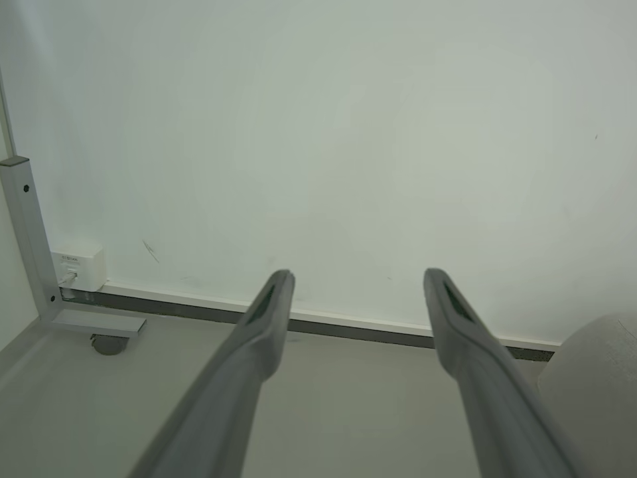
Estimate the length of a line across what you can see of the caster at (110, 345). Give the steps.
Actual span ~ 6.1 cm
Opposite edges: (92, 344), (125, 347)
Apparent span = sqrt((125 - 92)**2 + (347 - 344)**2) = 33 px
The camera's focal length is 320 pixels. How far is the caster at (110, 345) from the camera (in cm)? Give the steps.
Depth = focal length * actual span / apparent span = 320 * 6.1 / 33 = 59.2 cm
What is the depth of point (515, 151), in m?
0.635
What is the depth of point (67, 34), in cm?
50.9
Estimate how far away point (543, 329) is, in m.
0.861
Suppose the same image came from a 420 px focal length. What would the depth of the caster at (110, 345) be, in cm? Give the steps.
Depth = focal length * actual span / apparent span = 420 * 6.1 / 33 = 77.6 cm
